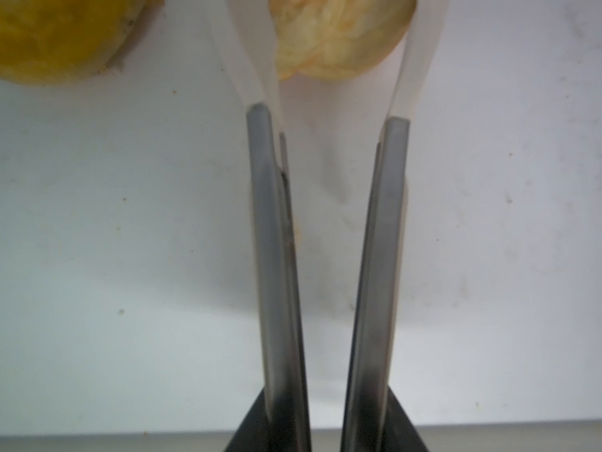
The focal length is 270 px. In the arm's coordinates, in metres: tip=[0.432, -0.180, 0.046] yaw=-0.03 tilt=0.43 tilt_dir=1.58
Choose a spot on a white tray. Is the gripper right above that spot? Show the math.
White tray: pixel (96, 343)
Going straight down, the gripper lands at: (323, 351)
Gap right in the picture ≈ -0.111 m
Gap up in the picture ≈ 0.004 m
Picture right, in the arm's axes = (cos(yaw), sin(yaw)) = (cos(-0.03), sin(-0.03)) = (1.000, -0.030)
Picture up, in the arm's axes = (-sin(yaw), cos(yaw)) = (0.030, 1.000)
Move = gap right × picture right + gap up × picture up = -0.111 × (1.000, -0.030) + 0.004 × (0.030, 1.000) = (-0.111, 0.007) m
Goal = tip + move = (0.432, -0.180) + (-0.111, 0.007) = (0.321, -0.173) m
Distance to move = √((-0.111)² + 0.007²) = 0.111 m
Lined up (within 0.02 m)? 0.111 ≥ 0.02, so no
